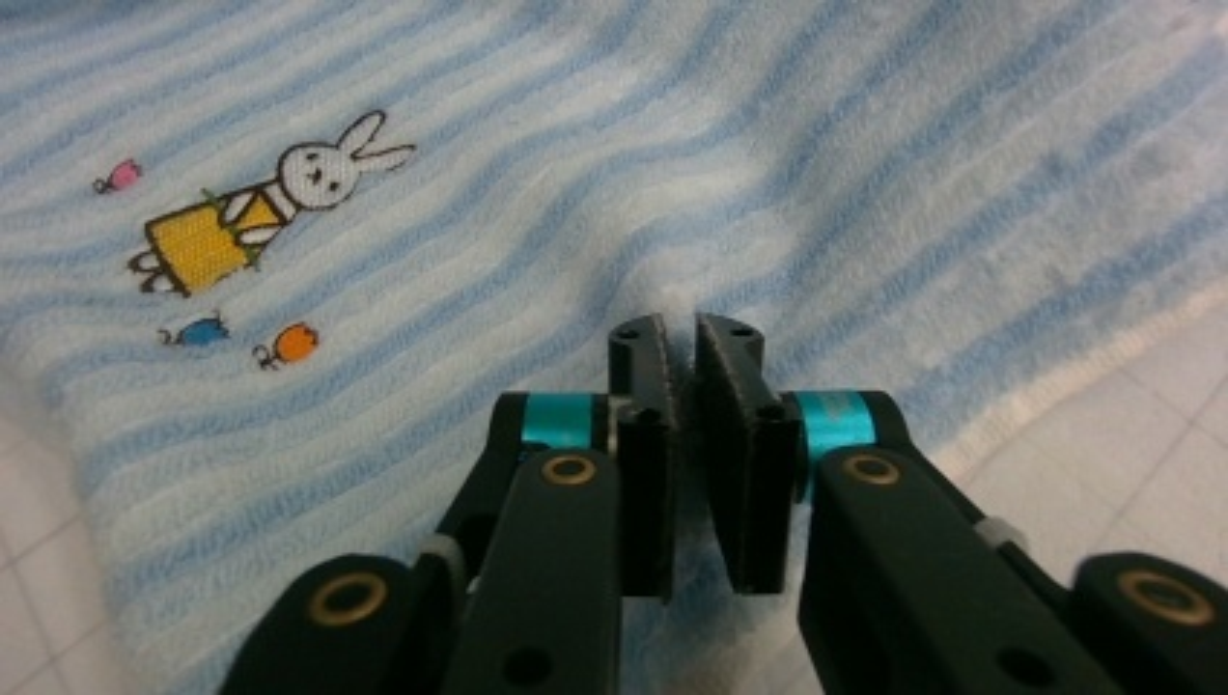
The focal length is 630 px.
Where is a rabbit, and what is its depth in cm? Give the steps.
Pixel: (209, 238)
Endpoints: (142, 274), (381, 150)
Size in pixels = √((381 - 142)² + (274 - 150)²) = 269 px
True size ≈ 5.5 cm
Distance from the camera = focal length × true size / size in pixels = 630 × 5.5 / 269 = 12.9 cm
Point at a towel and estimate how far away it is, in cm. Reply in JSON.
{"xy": [351, 201], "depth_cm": 13.4}
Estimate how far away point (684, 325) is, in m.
0.100
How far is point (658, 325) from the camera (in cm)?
9.6
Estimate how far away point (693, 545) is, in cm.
8.9
